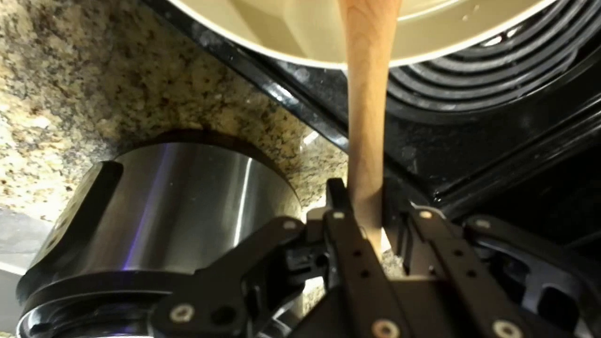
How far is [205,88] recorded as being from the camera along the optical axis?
1.110ft

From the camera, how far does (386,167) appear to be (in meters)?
0.34

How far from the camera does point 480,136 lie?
31.8cm

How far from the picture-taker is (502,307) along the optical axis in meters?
0.07

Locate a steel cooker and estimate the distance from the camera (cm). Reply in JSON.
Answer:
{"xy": [188, 206], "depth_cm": 28.5}

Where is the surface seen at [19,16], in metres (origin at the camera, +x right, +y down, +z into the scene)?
(-0.235, -0.127, 0.286)

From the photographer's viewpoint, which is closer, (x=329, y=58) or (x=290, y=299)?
(x=290, y=299)

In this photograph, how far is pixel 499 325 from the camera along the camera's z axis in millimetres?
70

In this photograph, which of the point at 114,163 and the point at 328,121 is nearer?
the point at 328,121

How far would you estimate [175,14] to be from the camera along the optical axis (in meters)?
0.23

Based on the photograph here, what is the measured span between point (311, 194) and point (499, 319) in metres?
0.38

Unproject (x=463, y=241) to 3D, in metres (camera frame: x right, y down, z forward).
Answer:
(0.048, 0.021, 0.103)

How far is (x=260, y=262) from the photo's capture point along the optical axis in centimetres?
10.1

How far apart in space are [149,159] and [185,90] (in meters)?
0.08

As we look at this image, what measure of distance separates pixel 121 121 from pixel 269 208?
0.603 feet

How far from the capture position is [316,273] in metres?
0.12

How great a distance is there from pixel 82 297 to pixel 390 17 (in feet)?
0.83

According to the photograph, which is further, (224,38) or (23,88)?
(23,88)
